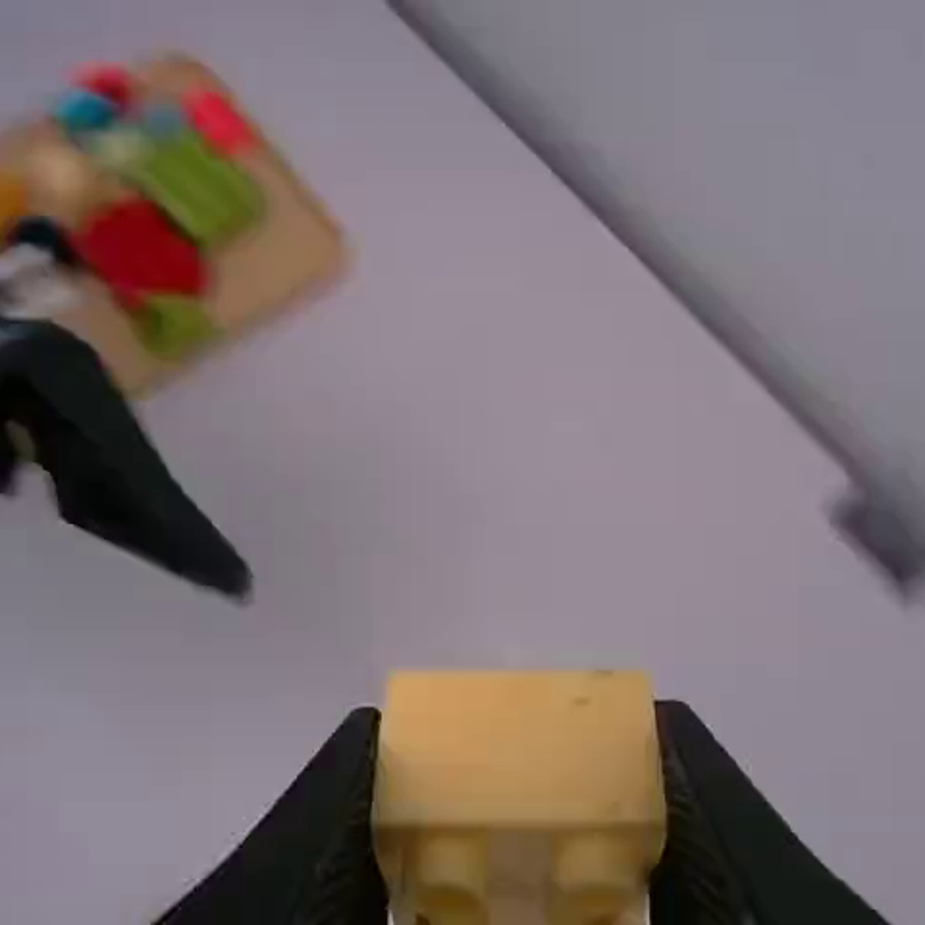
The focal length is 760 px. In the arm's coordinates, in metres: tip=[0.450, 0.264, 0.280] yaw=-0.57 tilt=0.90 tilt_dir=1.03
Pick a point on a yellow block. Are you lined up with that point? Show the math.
Yellow block: pixel (521, 754)
Where the gripper would land, going straight down: (528, 748)
Error right in the image ~ 0.000 m
Error up in the image ~ -0.001 m
Image right, in the arm's axes = (cos(yaw), sin(yaw)) = (cos(-0.57), sin(-0.57)) = (0.842, -0.540)
Image up, in the arm's axes = (-sin(yaw), cos(yaw)) = (0.540, 0.842)
Move = error right * image right + error up * image up = 0.000 * (0.842, -0.540) + (-0.001) * (0.540, 0.842) = (-0.001, -0.001) m
New position = tip + move = (0.450, 0.264) + (-0.001, -0.001) = (0.449, 0.263) m
Distance to move = sqrt((-0.001)**2 + (-0.001)**2) = 0.001 m
Lined up (within 0.02 m)? 0.001 < 0.02, so yes
